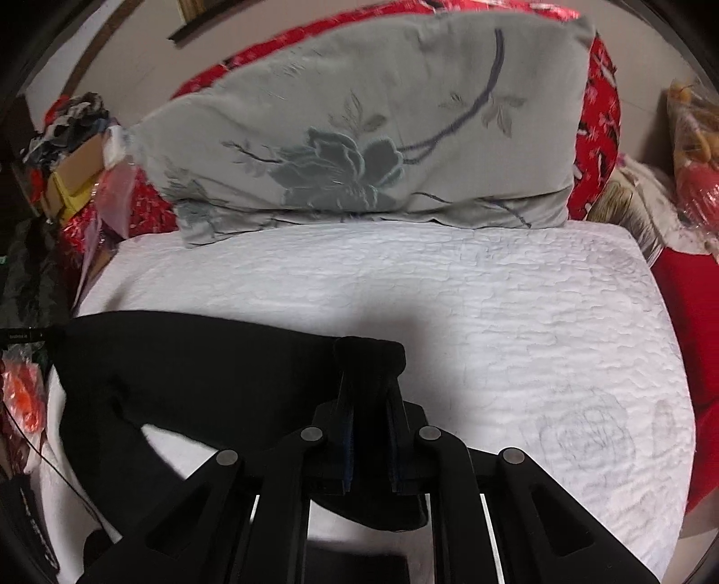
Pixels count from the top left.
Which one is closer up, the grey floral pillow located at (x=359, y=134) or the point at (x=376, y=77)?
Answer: the point at (x=376, y=77)
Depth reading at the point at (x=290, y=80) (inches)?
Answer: roughly 8.1 inches
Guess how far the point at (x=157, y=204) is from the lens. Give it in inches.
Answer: roughly 19.6 inches
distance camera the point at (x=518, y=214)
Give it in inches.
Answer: roughly 11.0 inches
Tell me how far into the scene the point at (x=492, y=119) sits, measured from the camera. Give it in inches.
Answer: roughly 7.5 inches
